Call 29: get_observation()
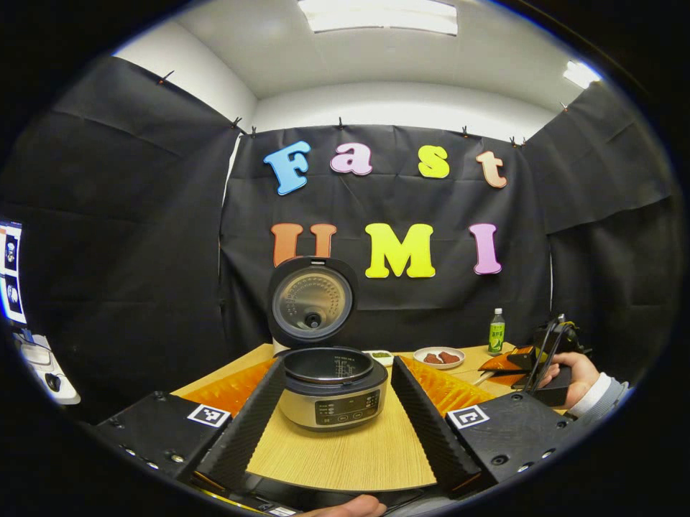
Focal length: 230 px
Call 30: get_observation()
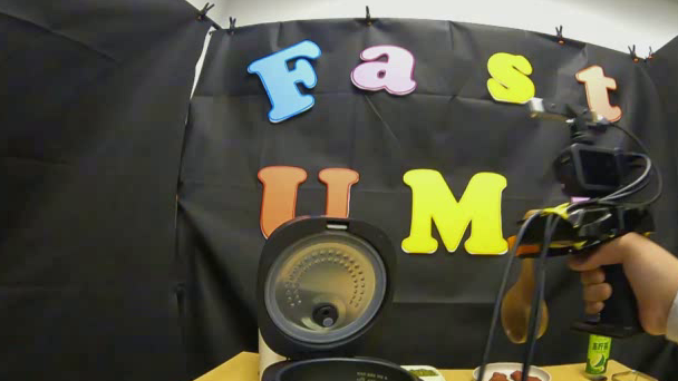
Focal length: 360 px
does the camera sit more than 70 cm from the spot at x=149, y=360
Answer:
yes
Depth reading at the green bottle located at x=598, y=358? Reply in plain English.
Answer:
About 61.1 cm.
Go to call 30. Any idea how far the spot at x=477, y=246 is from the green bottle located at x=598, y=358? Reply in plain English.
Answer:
My estimate is 56.1 cm.
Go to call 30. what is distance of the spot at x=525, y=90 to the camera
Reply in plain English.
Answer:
115.6 cm, roughly.
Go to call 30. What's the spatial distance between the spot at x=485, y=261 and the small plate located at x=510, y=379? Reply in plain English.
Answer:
Estimated: 46.2 cm.
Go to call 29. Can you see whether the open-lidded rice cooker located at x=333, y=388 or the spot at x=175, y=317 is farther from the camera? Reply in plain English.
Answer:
The spot at x=175, y=317.
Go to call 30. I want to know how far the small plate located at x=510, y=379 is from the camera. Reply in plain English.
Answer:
Looks like 67.9 cm.
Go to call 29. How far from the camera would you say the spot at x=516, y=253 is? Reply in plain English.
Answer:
That's 101.1 cm.
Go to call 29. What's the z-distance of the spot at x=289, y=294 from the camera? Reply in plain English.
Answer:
The camera is 51.5 cm from the spot at x=289, y=294.
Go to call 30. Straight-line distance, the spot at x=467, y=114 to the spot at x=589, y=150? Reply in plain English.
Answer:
About 93.5 cm, straight-line.
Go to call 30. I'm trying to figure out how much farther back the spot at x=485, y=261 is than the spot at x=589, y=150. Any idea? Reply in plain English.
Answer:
76.1 cm.
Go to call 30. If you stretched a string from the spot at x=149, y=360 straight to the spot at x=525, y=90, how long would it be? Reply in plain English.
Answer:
My estimate is 167.4 cm.
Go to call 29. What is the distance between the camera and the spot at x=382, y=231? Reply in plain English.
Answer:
Its depth is about 114.9 cm.
